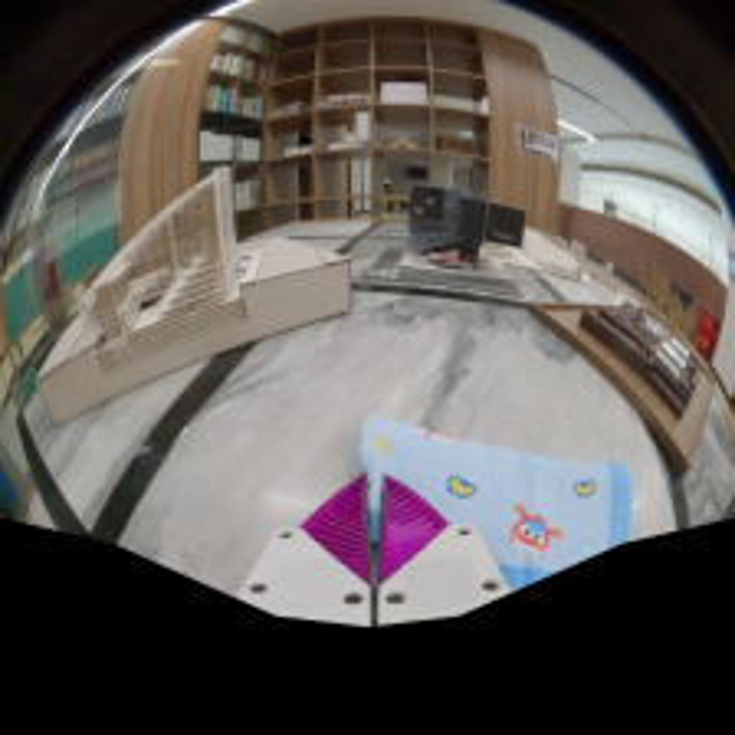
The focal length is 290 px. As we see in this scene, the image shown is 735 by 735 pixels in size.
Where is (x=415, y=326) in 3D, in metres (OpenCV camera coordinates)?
(0.070, -0.060, 0.424)

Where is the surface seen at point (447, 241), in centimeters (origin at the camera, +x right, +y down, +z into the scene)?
(22.4, -35.3, 73.1)

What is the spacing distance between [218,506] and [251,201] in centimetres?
280.8

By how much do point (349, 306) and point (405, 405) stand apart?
0.735 feet

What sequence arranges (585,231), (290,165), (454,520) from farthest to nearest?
(585,231) > (290,165) > (454,520)

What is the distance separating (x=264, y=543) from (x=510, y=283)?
68.4 centimetres

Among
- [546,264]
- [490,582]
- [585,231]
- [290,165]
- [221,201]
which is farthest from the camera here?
[585,231]

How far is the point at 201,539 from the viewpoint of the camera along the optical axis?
157 mm

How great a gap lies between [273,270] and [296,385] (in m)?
0.186

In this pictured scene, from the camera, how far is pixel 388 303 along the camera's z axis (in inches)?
19.42

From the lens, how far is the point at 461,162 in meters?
2.343

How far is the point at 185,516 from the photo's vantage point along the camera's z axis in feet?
0.558

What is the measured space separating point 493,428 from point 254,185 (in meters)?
2.918

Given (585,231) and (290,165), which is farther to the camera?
(585,231)

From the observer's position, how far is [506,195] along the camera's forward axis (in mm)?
2059

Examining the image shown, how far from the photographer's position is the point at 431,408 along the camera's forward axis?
282 mm

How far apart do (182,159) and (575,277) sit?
2320mm

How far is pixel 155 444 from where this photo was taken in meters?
0.227

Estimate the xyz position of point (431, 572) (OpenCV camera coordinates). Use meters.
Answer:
(0.020, 0.066, 0.072)

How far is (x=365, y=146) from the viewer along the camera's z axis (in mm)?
2052

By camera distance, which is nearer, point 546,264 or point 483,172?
point 546,264

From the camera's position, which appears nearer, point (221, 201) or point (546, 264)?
point (221, 201)

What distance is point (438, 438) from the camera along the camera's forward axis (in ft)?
0.764
